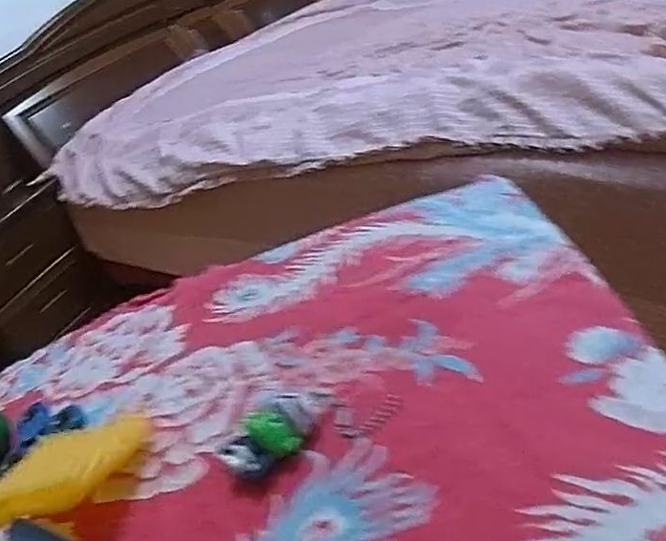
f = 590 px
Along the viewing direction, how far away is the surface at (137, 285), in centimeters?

~170 centimeters

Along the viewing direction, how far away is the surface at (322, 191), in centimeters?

~95 centimeters

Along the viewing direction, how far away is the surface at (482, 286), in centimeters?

~30 centimeters

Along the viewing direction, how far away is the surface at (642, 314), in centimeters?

~65 centimeters

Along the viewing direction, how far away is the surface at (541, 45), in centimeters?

~102 centimeters

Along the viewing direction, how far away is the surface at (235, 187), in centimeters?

~110 centimeters

